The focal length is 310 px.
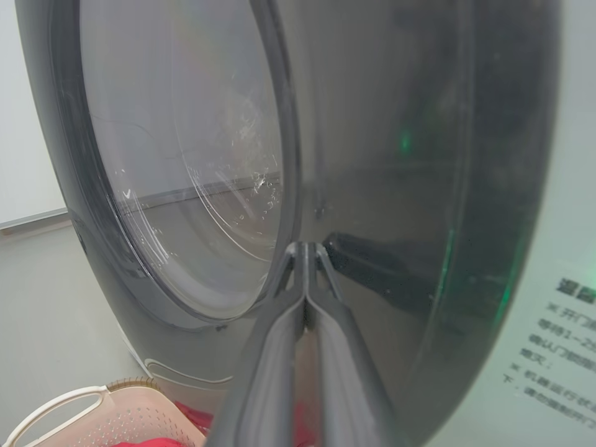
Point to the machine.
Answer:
[179,347]

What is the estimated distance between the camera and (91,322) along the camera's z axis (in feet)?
2.342

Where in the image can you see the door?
(393,187)

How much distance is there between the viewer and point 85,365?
588 millimetres

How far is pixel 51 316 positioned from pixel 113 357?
0.813ft

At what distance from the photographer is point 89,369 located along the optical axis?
0.579 m

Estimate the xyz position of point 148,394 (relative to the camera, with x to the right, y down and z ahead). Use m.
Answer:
(-0.192, 0.219, 0.369)

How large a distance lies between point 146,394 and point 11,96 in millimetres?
986

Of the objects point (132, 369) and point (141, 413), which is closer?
point (141, 413)

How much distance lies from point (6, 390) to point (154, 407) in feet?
1.270

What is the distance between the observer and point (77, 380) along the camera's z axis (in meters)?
0.551

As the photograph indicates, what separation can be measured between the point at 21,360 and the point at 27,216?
0.532 m

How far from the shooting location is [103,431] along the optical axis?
13.90 inches

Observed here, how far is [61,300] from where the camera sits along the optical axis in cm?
77.2

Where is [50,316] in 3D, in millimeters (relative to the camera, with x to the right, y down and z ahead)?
(-611, 227, 713)

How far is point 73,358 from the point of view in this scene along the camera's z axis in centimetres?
60.1

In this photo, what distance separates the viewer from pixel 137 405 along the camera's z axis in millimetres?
372
